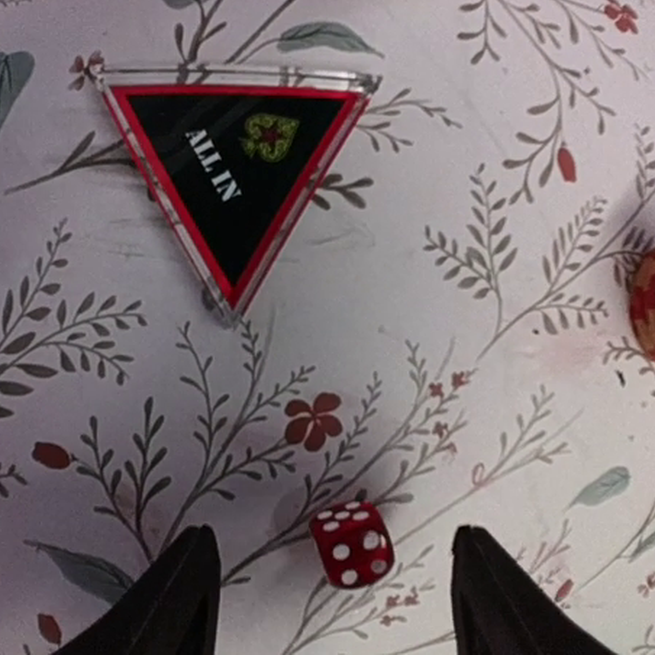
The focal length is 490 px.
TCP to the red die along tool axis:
0.5 cm.
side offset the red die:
0.3 cm to the right.
